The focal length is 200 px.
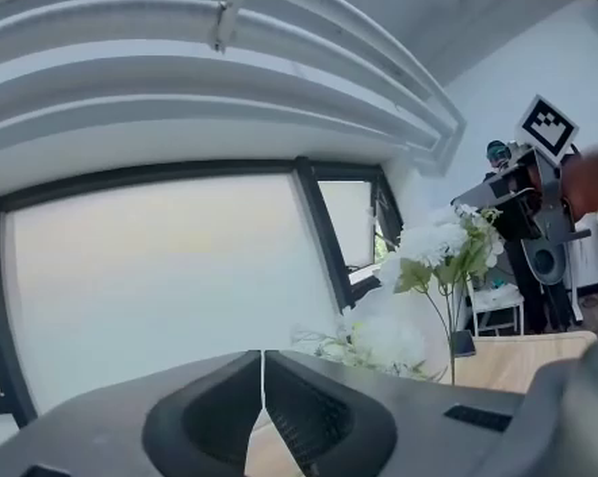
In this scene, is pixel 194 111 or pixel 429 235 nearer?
pixel 429 235

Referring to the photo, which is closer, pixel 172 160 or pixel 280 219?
pixel 172 160

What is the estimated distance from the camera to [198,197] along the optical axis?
2.847 feet

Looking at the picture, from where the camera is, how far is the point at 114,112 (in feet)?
1.463

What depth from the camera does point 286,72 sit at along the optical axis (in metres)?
0.815

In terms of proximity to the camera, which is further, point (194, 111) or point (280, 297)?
point (280, 297)

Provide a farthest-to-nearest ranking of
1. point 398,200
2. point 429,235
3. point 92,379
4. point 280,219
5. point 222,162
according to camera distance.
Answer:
point 398,200 > point 280,219 > point 222,162 > point 92,379 > point 429,235

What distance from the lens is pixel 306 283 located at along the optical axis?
3.609 feet

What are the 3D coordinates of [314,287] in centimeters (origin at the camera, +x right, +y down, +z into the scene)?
(9.0, 26.9, 112.5)

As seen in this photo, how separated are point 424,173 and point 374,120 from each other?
87.3 cm

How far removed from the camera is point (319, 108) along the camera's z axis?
1110mm

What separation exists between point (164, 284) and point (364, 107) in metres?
1.524

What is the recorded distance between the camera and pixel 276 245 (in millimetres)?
1053

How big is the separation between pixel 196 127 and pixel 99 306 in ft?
2.600

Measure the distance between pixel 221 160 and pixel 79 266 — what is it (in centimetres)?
79.2

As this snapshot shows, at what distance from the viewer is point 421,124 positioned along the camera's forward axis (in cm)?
169.0

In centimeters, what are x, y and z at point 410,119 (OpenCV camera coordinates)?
(96.7, -99.6, 156.6)

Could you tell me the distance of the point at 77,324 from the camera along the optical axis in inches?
17.82

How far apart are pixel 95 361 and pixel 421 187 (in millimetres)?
2194

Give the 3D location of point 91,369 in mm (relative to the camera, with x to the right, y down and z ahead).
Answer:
(-765, 502, 435)

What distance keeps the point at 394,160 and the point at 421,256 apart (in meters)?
1.669

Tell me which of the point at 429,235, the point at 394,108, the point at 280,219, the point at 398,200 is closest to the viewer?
the point at 429,235

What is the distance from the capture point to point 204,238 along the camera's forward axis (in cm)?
84.3
